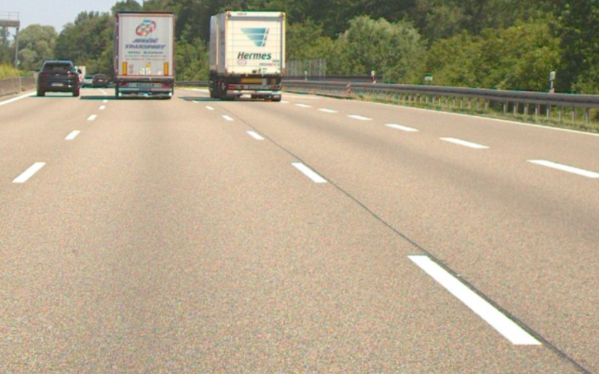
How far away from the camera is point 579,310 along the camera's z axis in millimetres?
15261

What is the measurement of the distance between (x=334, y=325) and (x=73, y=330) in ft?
5.02

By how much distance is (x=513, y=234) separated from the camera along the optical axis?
71.0ft

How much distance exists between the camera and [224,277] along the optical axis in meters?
17.4

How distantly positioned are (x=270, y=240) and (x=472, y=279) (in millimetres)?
3909

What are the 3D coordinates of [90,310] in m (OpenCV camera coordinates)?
(-1.26, 0.74, 15.04)

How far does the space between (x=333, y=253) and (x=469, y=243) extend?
4.80 feet

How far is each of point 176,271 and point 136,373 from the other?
5785 mm

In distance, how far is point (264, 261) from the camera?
1849 centimetres

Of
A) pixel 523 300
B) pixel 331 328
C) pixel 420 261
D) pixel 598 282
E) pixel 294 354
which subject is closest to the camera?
pixel 294 354

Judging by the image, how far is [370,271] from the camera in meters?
17.8

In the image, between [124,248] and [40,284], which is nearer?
[40,284]

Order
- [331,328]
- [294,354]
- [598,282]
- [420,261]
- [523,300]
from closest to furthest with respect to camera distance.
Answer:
1. [294,354]
2. [331,328]
3. [523,300]
4. [598,282]
5. [420,261]

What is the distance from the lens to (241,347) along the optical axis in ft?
43.0

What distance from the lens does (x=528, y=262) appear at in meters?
18.6

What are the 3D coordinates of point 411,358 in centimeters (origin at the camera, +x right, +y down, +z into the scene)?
(57, 87, 1276)

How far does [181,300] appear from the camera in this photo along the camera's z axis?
15.6 meters

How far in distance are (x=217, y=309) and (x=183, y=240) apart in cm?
557

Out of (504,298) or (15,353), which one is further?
(504,298)

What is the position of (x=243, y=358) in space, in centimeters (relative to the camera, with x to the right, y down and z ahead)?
(-28, 86, 1267)

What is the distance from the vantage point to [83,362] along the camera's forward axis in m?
12.5

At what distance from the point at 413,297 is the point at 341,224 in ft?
22.2

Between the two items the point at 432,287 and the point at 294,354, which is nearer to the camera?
the point at 294,354
